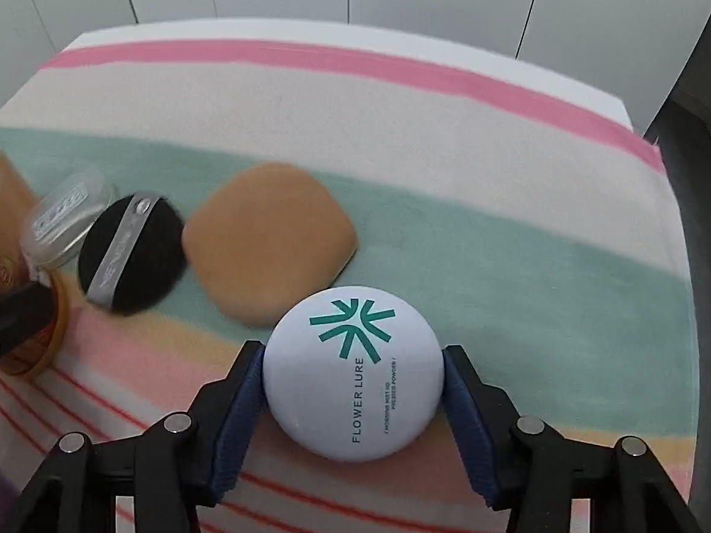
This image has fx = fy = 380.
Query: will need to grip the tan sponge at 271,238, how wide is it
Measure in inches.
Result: 2 inches
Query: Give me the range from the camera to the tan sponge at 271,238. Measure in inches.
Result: 5 inches
